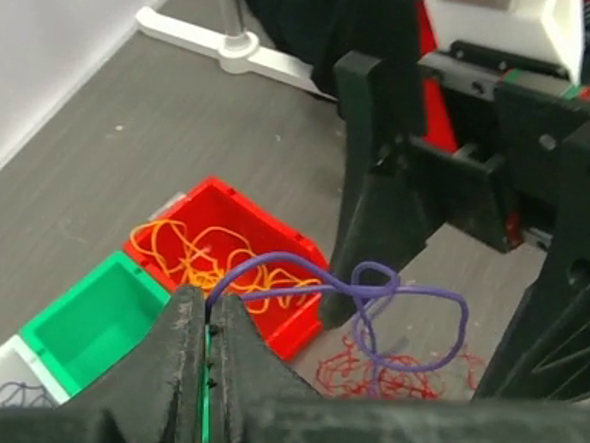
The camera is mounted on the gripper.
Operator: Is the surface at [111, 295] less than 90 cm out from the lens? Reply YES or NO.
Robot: YES.
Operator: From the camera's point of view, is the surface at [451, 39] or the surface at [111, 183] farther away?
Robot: Seen from the camera, of the surface at [111, 183] and the surface at [451, 39] the further one is the surface at [111, 183].
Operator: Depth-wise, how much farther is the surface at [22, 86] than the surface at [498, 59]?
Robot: Compared with the surface at [498, 59], the surface at [22, 86] is farther from the lens by 59.4 cm.
